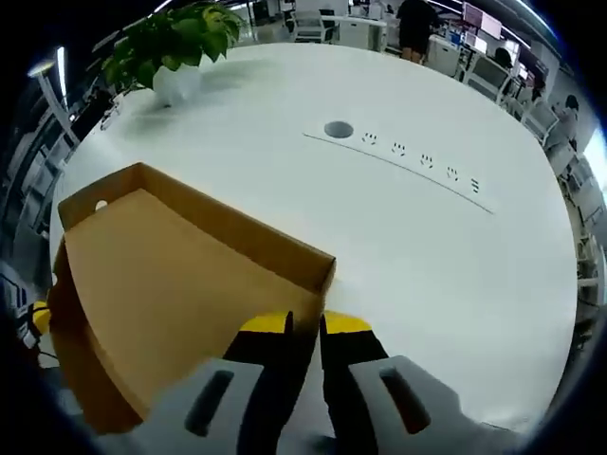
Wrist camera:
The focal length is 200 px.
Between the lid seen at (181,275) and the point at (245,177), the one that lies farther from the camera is the point at (245,177).
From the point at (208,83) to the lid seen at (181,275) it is 53.9cm.
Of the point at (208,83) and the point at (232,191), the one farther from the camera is the point at (208,83).
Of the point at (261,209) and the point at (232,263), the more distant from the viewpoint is the point at (261,209).
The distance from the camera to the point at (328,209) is 19.6cm.
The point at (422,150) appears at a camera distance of 23.0cm.
